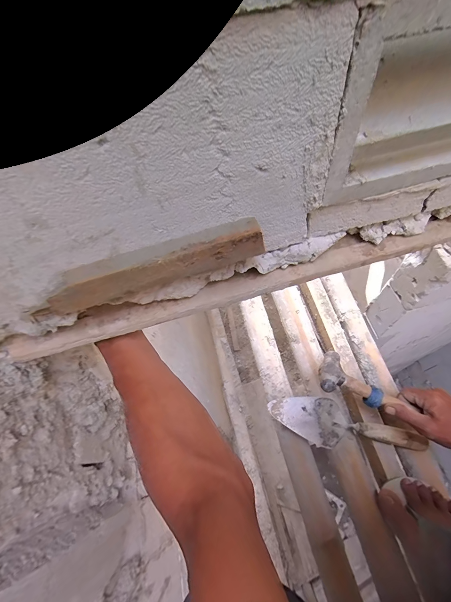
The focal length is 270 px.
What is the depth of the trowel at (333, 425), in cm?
51.5
